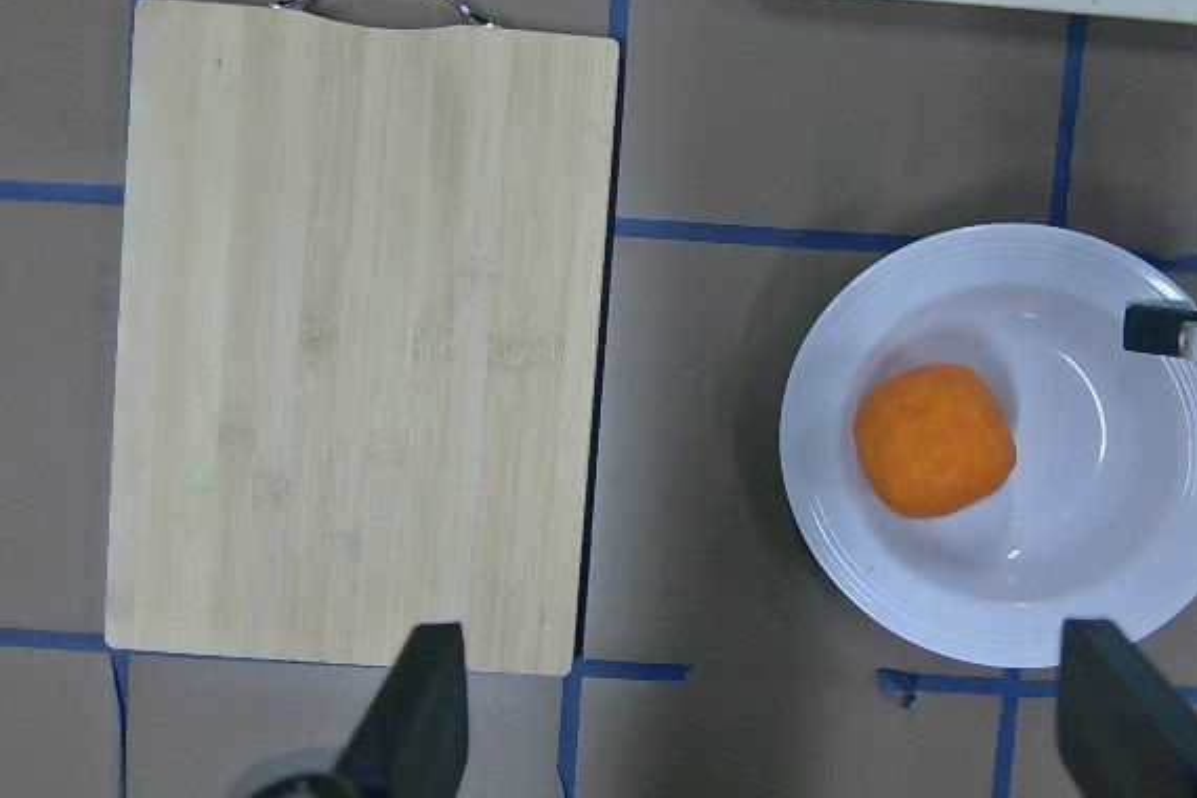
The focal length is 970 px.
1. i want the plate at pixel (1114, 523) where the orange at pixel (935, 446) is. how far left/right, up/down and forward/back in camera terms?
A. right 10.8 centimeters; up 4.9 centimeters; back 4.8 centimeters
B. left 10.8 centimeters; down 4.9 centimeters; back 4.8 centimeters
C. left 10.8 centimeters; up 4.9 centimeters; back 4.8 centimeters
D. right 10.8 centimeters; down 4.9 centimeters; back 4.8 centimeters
C
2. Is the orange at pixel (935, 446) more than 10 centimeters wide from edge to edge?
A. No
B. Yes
A
